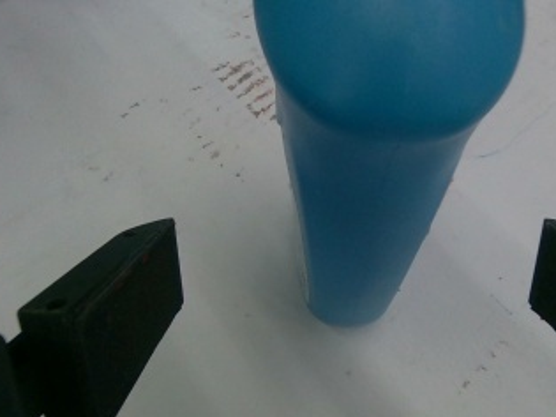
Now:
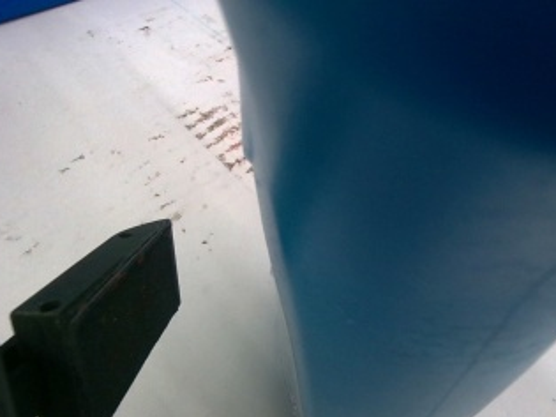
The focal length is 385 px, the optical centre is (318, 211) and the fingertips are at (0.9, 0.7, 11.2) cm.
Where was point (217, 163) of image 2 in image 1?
[246, 111]
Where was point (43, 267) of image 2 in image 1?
[119, 191]
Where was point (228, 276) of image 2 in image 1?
[256, 200]
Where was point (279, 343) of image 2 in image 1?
[295, 247]
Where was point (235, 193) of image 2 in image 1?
[261, 137]
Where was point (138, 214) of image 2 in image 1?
[186, 152]
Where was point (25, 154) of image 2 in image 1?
[92, 101]
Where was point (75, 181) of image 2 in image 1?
[133, 124]
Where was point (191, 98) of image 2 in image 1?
[222, 53]
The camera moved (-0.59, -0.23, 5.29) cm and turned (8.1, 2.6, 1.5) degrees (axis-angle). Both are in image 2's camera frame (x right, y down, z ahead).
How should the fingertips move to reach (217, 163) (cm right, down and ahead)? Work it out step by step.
In image 1: (246, 111)
Lens distortion: small
Corrected for the turn = (246, 111) rotated by (-8.1, -2.6, -1.5) degrees = (228, 169)
Disparity in x = 228 − 217 = 11 px
Pixels from centre = 228 − 318 = -90 px
Depth = (focal length × move right − pixels from centre × move ahead) / disparity = (385 × (-0.59) − (-90) × 5.29) / 11 = (-227.15 − (-476.1)) / 11 = 248.95 / 11 = 22.6 cm
Right of the camera = (x − centre x) × depth / focal length = (217 − 318) × 22.6 / 385 = -5.9 cm
Down from the camera = (y − centre y) × depth / focal length = (163 − 211) × 22.6 / 385 = -2.8 cm
Offset = (right, down, depth) − fingertips = (-5.9, -2.8, 22.6) − (0.9, 0.7, 11.2) = (-6.8, -3.5, 11.4) cm
Between the fingers? no
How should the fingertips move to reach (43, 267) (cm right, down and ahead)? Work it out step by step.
In image 1: (119, 191)
Lens distortion: small
Corrected for the turn = (119, 191) rotated by (-8.1, -2.6, -1.5) degrees = (96, 251)
Disparity in x = 96 − 43 = 53 px
Pixels from centre = 96 − 318 = -222 px
Depth = (focal length × move right − pixels from centre × move ahead) / disparity = (385 × (-0.59) − (-222) × 5.29) / 53 = (-227.15 − (-1174.38)) / 53 = 947.23 / 53 = 17.9 cm
Right of the camera ≈ -13.0 cm
Down from the camera ≈ 2.6 cm
Offset = (right, down, depth) − fingertips = (-13.0, 2.6, 17.9) − (0.9, 0.7, 11.2) = (-13.9, 1.9, 6.7) cm
Between the fingers? no
